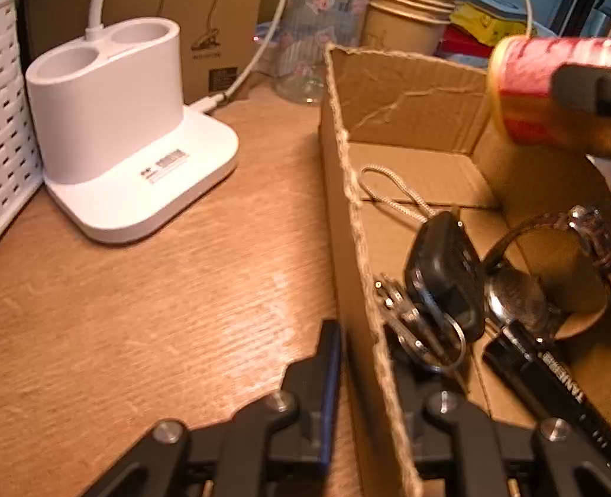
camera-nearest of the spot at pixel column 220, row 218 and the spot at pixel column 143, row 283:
the spot at pixel column 143, row 283
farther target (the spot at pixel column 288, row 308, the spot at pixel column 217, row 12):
the spot at pixel column 217, row 12
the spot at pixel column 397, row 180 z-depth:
0.198 meters
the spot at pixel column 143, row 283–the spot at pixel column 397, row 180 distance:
0.143 meters
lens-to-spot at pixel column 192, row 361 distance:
0.129 meters
